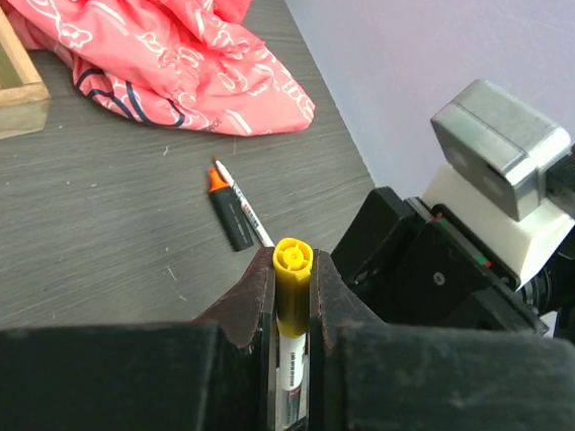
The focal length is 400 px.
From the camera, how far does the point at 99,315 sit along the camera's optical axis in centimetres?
34.2

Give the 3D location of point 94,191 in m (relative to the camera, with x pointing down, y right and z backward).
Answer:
(-0.022, -0.182, -0.376)

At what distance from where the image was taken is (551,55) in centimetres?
48.6

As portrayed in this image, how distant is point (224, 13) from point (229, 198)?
0.230m

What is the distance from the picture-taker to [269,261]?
128mm

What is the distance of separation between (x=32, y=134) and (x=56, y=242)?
0.340ft

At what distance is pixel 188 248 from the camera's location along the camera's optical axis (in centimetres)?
41.3

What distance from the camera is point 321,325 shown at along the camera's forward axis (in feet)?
0.260

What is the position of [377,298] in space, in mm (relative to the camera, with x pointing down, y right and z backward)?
(43, 46, -203)

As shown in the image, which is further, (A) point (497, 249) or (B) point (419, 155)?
(B) point (419, 155)

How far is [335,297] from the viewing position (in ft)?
0.318

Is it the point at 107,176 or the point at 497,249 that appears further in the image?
the point at 107,176

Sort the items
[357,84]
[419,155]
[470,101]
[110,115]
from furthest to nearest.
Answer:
[357,84] > [419,155] > [110,115] > [470,101]

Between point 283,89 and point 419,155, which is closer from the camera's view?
point 283,89

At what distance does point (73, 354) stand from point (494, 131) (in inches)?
5.43

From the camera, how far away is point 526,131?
0.127 metres

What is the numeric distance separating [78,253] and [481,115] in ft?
1.101

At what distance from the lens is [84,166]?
14.90 inches

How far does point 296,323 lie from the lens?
13.7 centimetres

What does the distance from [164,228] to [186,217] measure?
0.029m

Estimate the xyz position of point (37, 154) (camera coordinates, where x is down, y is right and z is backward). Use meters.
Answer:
(-0.055, -0.224, -0.358)

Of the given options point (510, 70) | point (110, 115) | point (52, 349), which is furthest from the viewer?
point (510, 70)

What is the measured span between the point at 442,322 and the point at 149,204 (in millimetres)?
317
